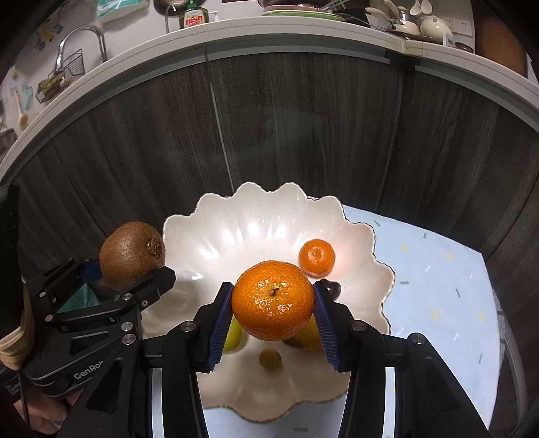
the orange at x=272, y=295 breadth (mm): 43
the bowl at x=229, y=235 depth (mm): 298
